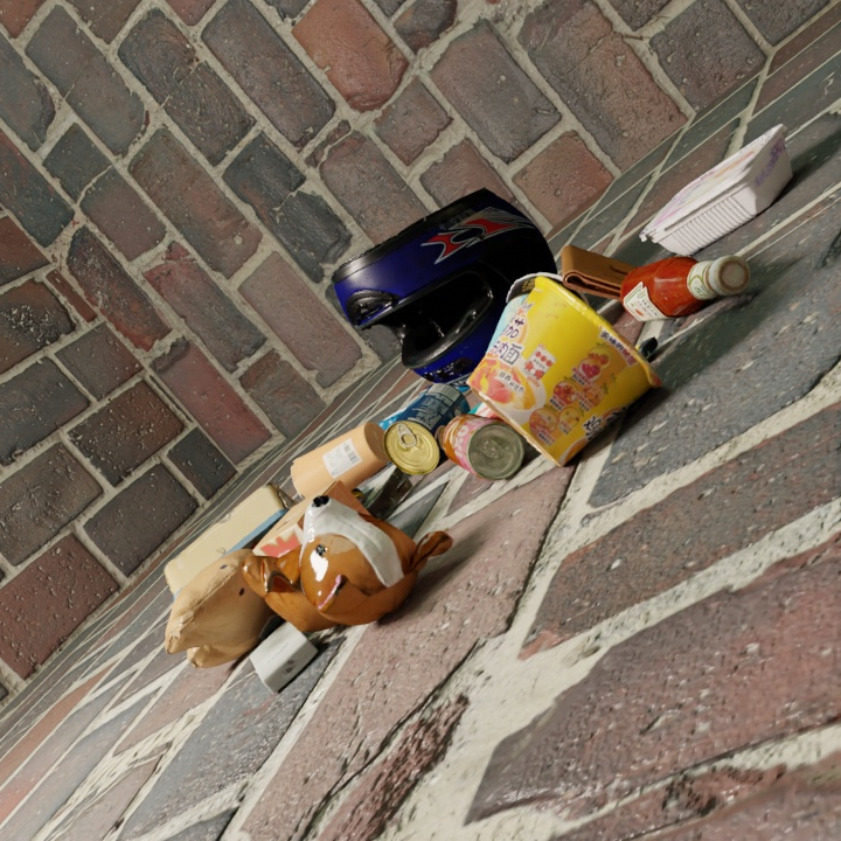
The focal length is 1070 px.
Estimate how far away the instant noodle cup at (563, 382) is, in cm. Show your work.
Edge pixels: (513, 287), (637, 400)
Actual size across the line of sight ≈ 14.0 cm
Size in the image = √((637 - 513)² + (400 - 287)²) = 168 px
Distance from the camera = focal length × actual size / size in the image = 1070 × 14.0 / 168 = 89.2 cm
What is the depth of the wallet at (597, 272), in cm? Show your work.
Edge pixels: (561, 249), (631, 271)
Actual size across the line of sight ≈ 8.7 cm
Size in the image = √((631 - 561)² + (271 - 249)²) = 73 px
Distance from the camera = focal length × actual size / size in the image = 1070 × 8.7 / 73 = 127.5 cm
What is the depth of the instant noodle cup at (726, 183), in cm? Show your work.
Edge pixels: (640, 238), (785, 141)
Actual size across the line of sight ≈ 20.3 cm
Size in the image = √((785 - 640)² + (238 - 141)²) = 174 px
Distance from the camera = focal length × actual size / size in the image = 1070 × 20.3 / 174 = 124.8 cm
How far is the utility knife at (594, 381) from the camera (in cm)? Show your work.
Edge pixels: (516, 426), (625, 338)
Actual size across the line of sight ≈ 13.4 cm
Size in the image = √((625 - 516)² + (426 - 338)²) = 140 px
Distance from the camera = focal length × actual size / size in the image = 1070 × 13.4 / 140 = 102.4 cm
